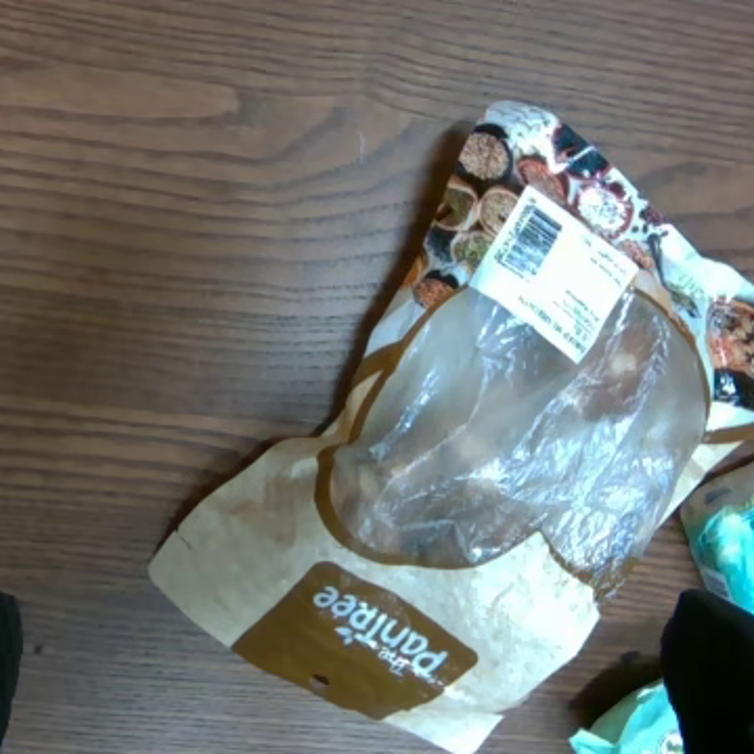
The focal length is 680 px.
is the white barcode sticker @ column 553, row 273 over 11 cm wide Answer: no
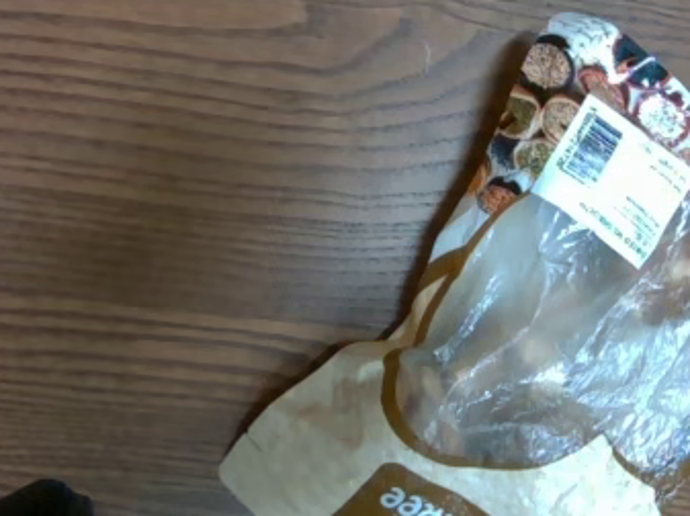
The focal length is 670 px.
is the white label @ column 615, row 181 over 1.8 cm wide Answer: yes
